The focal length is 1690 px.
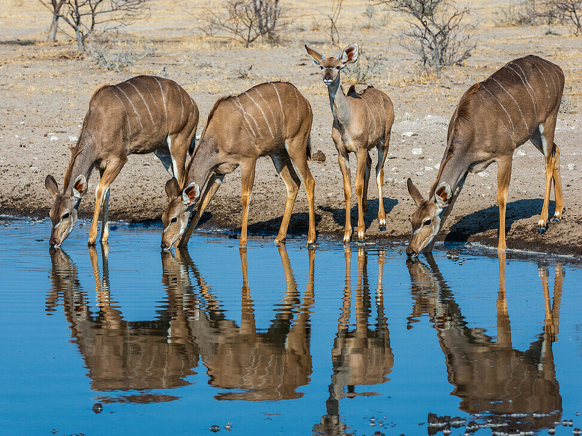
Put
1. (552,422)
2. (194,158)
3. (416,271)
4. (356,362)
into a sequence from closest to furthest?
(552,422) → (356,362) → (416,271) → (194,158)

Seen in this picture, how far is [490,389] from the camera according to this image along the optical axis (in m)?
8.89

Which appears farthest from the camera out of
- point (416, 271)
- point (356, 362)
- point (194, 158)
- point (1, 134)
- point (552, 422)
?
point (1, 134)

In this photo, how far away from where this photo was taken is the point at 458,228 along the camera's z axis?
19.8 m

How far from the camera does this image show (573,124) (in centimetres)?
2875

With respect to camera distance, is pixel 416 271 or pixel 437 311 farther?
pixel 416 271

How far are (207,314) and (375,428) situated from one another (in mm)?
4644

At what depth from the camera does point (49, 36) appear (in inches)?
2164

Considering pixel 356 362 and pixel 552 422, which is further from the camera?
pixel 356 362

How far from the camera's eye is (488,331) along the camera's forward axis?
11274 mm

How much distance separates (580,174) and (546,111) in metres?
4.09

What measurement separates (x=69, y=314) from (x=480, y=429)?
17.5ft

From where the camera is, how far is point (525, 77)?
62.1 ft

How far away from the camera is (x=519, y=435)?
7672 millimetres

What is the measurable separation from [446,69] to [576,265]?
24.4 metres

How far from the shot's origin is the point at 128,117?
19937mm

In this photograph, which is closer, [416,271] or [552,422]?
[552,422]

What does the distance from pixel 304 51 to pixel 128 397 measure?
37.9 m

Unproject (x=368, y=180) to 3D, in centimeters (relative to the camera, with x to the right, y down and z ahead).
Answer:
(103, -50, 2244)

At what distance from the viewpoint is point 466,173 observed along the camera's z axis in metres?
18.0

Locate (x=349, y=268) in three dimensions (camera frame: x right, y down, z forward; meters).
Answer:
(0.55, 0.48, 16.09)

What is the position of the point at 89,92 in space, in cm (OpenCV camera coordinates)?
(-435, -272, 3647)

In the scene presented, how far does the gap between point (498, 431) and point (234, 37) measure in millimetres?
50128
